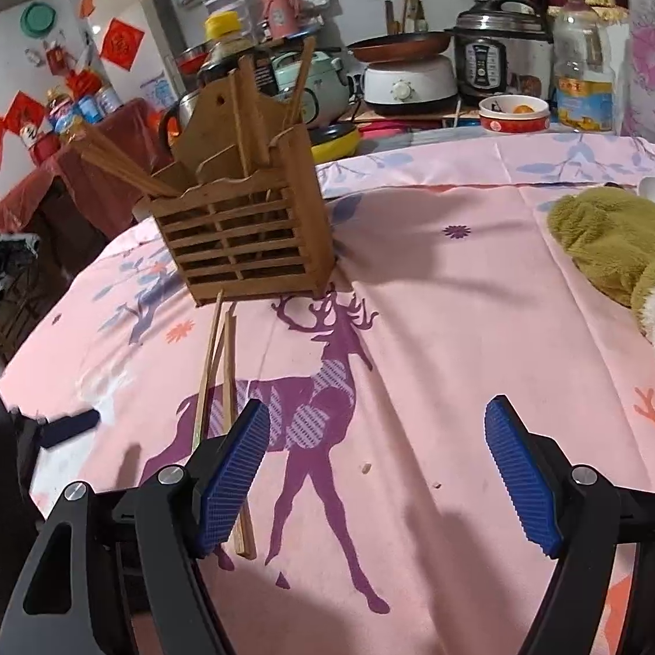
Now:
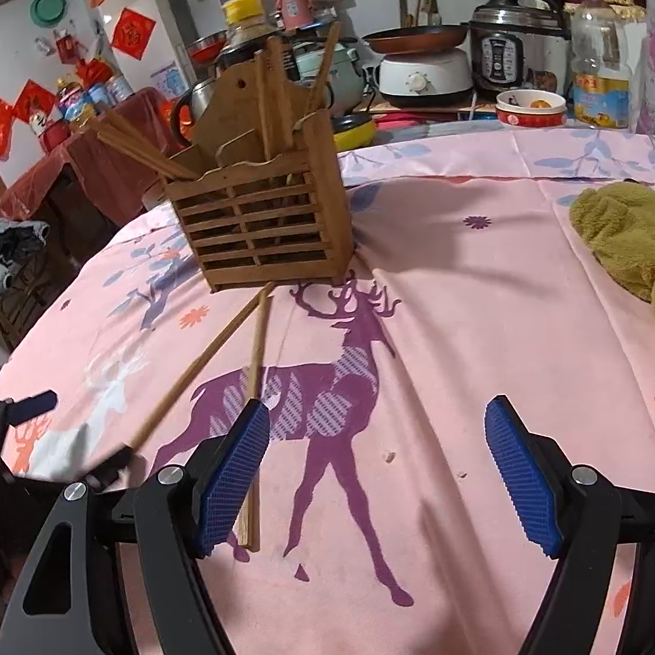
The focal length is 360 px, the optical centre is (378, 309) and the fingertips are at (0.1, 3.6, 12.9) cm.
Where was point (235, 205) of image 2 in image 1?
[216, 221]
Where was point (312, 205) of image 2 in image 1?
[290, 220]
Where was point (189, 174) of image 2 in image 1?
[171, 191]
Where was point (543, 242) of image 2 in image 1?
[522, 250]
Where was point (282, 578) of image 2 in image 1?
[263, 586]
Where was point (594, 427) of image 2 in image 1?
[573, 435]
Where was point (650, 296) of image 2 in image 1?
[630, 301]
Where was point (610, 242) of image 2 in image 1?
[588, 248]
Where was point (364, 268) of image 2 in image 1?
[344, 280]
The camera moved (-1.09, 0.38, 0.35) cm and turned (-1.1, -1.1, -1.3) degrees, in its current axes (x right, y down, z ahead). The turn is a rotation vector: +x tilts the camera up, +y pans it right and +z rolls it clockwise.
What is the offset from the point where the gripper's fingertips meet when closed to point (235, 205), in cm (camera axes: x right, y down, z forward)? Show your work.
Match in image 1: (216, 221)
Lens distortion: too large to triangulate
Estimated depth ≈ 26.4 cm
Right of the camera ≈ -11.4 cm
Down from the camera ≈ -8.4 cm
From the fingertips = (right, down, depth) - fingertips = (-11.4, -8.4, 26.4) - (0.1, 3.6, 12.9) = (-11.5, -12.0, 13.5) cm
Would closing now pinch that exact spot? no
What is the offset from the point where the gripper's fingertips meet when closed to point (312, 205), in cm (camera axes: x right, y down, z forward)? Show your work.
Match in image 1: (290, 220)
Lens distortion: too large to triangulate
Estimated depth ≈ 25.6 cm
Right of the camera ≈ -4.9 cm
Down from the camera ≈ -7.7 cm
From the fingertips = (right, down, depth) - fingertips = (-4.9, -7.7, 25.6) - (0.1, 3.6, 12.9) = (-5.0, -11.3, 12.7) cm
Would closing now pinch that exact spot? no
